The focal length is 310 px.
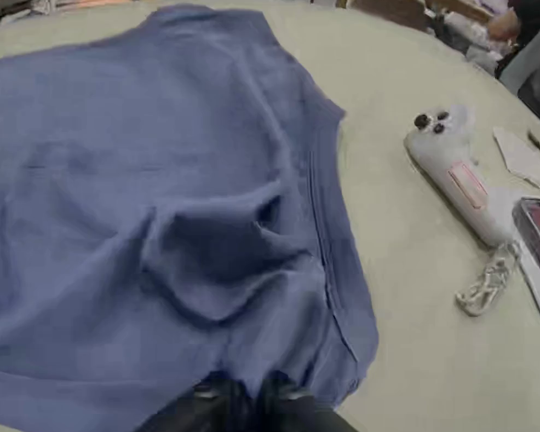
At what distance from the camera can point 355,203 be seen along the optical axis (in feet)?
0.62

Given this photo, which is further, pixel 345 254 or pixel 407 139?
pixel 407 139

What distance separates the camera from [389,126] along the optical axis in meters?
0.27

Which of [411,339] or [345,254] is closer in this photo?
[411,339]

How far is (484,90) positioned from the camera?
47.5cm

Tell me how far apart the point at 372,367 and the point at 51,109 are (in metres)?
0.29

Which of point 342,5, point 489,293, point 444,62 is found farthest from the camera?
point 342,5

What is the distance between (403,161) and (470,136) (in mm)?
58

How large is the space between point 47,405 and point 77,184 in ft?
0.39

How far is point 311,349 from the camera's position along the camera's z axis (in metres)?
0.12

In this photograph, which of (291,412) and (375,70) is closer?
(291,412)

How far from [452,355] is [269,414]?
104 millimetres

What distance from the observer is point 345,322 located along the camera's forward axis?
0.13 m

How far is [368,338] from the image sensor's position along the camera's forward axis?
0.429ft

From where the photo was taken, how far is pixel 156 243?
0.408ft

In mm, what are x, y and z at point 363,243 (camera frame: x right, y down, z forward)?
(52, 15, 169)

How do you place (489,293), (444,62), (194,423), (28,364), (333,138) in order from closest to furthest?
(194,423) → (28,364) → (489,293) → (333,138) → (444,62)

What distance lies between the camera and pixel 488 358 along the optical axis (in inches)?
5.05

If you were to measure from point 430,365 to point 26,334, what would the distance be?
184mm

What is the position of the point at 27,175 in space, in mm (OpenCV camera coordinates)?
(-153, -29, 157)

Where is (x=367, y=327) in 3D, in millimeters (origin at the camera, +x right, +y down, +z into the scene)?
(46, 51, 134)

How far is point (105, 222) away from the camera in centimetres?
14.2

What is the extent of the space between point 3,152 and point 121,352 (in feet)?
0.59
